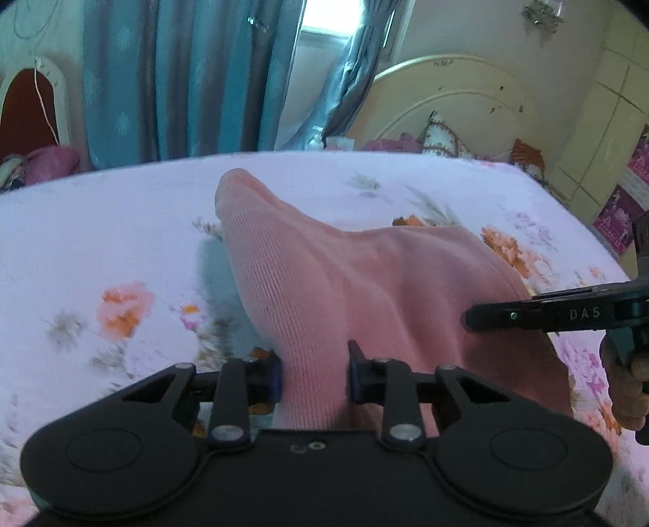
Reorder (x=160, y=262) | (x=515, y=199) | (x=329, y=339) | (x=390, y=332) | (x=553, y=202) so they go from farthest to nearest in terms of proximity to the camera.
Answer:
(x=553, y=202), (x=515, y=199), (x=160, y=262), (x=390, y=332), (x=329, y=339)

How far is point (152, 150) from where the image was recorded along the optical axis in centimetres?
105.3

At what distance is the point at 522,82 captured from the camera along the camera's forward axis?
1255 mm

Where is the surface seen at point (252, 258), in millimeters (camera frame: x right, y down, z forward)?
(-33, -9, 149)

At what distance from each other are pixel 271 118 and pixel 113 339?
3.691 feet

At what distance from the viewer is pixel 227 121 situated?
3.560 feet

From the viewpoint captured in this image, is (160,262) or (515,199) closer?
(160,262)

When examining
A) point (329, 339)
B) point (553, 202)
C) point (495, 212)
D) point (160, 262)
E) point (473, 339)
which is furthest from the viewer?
point (553, 202)

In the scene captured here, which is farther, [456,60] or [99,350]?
[456,60]

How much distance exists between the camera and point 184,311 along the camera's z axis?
239 millimetres

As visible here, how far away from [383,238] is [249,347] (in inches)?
5.58

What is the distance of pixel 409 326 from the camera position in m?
0.19

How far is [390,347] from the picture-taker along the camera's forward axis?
0.17 meters

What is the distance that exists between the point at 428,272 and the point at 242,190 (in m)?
0.15

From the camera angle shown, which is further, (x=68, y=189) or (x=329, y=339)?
(x=68, y=189)

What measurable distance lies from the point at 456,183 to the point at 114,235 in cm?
57.6

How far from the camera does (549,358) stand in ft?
0.59

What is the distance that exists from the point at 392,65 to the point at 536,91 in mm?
1144

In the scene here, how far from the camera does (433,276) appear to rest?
21.4cm

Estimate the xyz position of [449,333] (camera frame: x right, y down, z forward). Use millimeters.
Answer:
(91, 39, 191)

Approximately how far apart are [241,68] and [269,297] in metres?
1.15

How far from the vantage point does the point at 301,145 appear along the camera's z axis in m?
1.24

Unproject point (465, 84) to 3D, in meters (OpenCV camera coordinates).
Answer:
(0.793, -1.027, 1.225)
